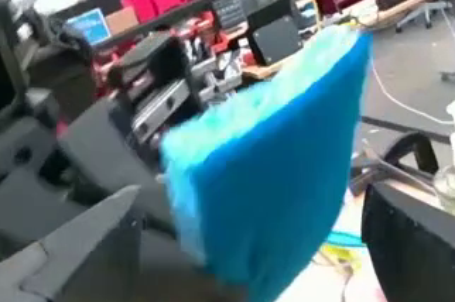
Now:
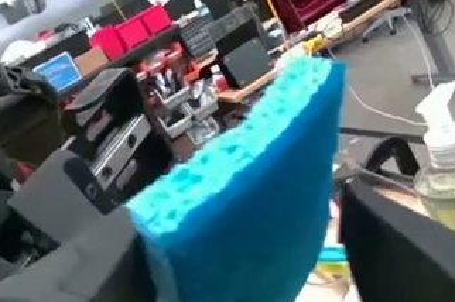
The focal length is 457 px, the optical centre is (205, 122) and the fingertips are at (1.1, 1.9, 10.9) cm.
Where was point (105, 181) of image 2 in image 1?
[142, 135]
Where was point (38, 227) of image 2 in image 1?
[79, 165]
